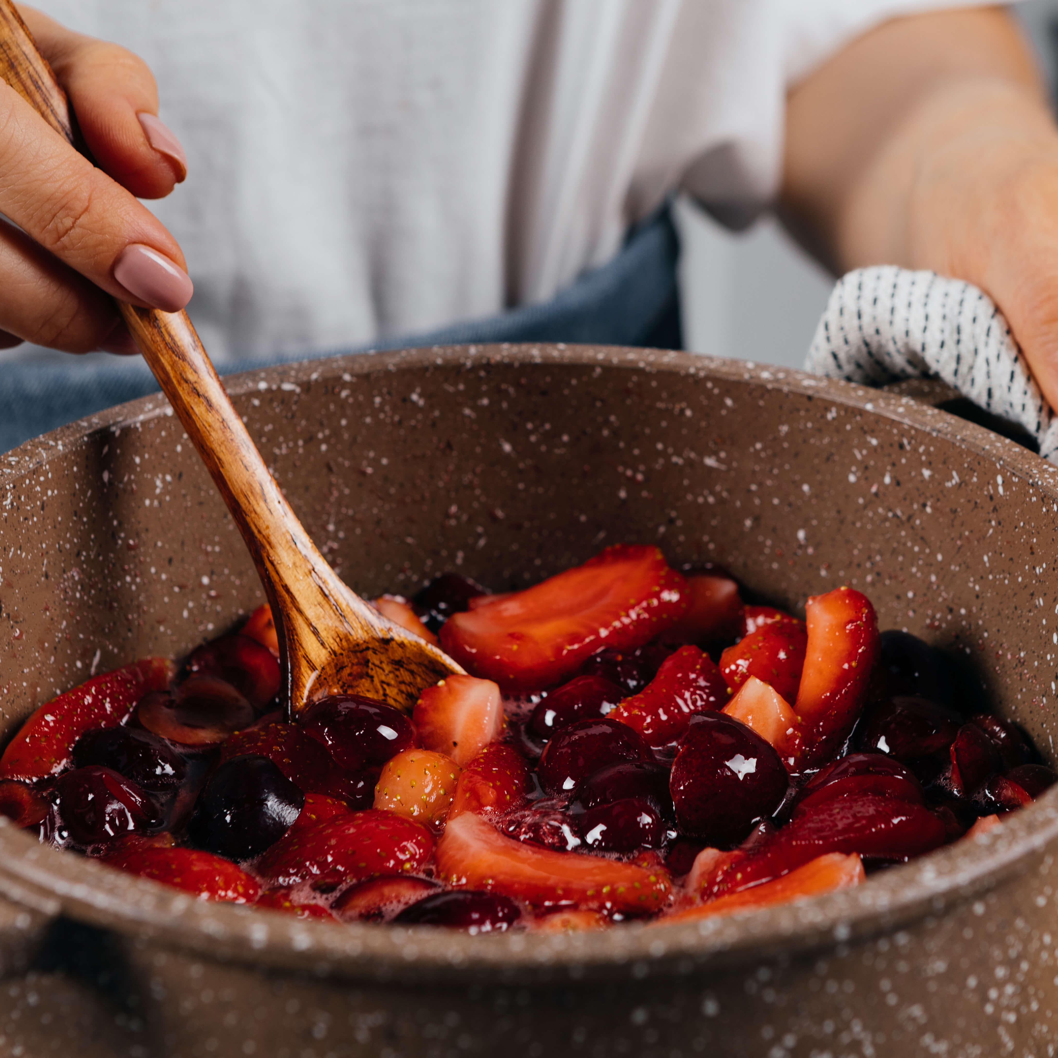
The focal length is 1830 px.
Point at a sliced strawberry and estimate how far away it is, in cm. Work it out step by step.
Pixel: (566, 617)
Opposite edges: (452, 655), (684, 579)
Size in pixels = sqrt((684 - 452)^2 + (655 - 579)^2) = 244 px
Actual size: about 5.4 cm
Depth = focal length * actual size / size in pixels = 1830 * 5.4 / 244 = 40.5 cm
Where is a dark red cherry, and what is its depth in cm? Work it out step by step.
Pixel: (724, 779)
Opposite edges: (720, 844), (727, 716)
Size in pixels = sqrt((727 - 720)^2 + (844 - 716)^2) = 128 px
Actual size: about 2.4 cm
Depth = focal length * actual size / size in pixels = 1830 * 2.4 / 128 = 34.3 cm
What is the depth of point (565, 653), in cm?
40.3
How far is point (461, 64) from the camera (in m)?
0.518
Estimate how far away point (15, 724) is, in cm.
36.9
